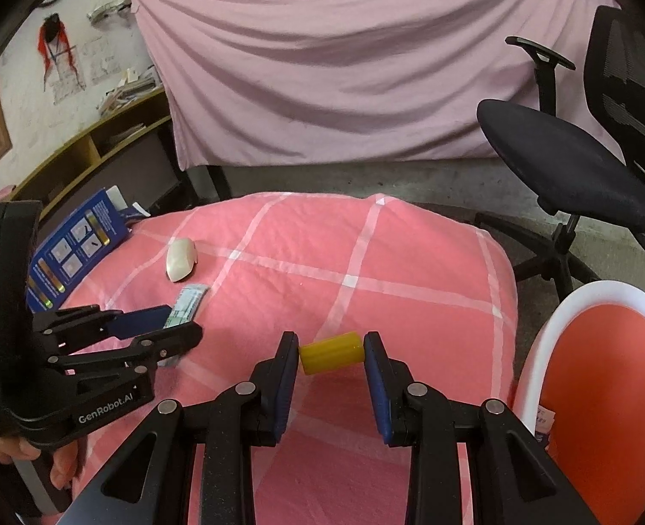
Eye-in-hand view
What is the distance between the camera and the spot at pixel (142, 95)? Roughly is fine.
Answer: Approx. 70 cm.
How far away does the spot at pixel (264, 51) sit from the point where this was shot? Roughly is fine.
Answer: Approx. 68 cm.
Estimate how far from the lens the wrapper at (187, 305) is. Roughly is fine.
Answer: Approx. 18 cm.
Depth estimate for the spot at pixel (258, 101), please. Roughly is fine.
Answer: Approx. 83 cm.
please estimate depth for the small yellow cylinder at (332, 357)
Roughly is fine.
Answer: Approx. 11 cm.
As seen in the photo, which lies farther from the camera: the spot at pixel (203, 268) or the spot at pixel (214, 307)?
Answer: The spot at pixel (203, 268).
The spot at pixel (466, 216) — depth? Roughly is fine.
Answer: Approx. 92 cm.
